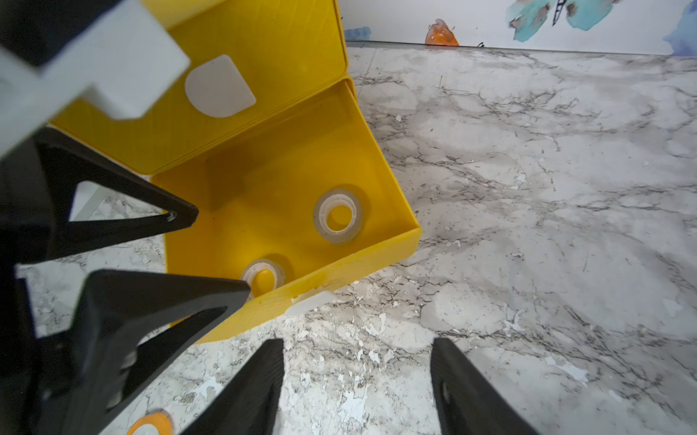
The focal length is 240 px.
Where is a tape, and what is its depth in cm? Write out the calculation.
Location: (337, 198)
Edge pixels: (337, 189), (337, 244)
Apparent size = 244 - 189 = 55 px
True size ≈ 4.7 cm
Depth = focal length · true size / apparent size = 240 · 4.7 / 55 = 20.5 cm
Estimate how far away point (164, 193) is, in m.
0.135
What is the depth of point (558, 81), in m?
0.339
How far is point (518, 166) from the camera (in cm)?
30.2
